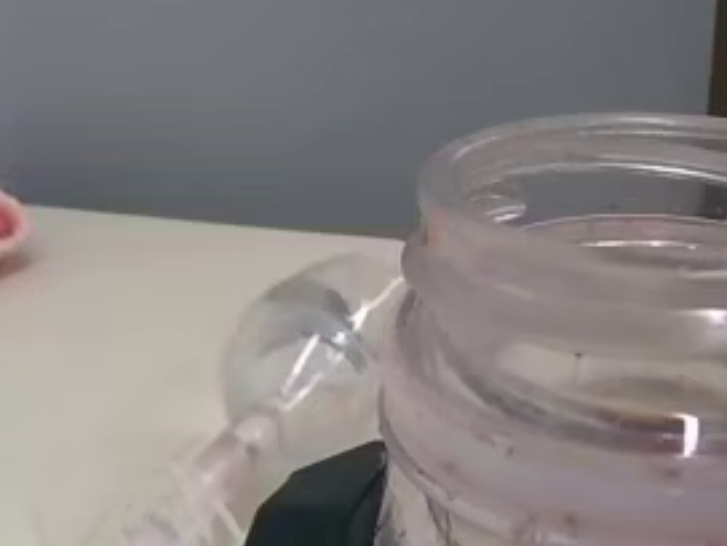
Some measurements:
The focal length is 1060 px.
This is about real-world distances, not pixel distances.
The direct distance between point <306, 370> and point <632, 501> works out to 0.297m.
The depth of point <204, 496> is 0.328m.
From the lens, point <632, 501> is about 0.061m away.
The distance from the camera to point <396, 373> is 0.069m.
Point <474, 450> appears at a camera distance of 0.063m.
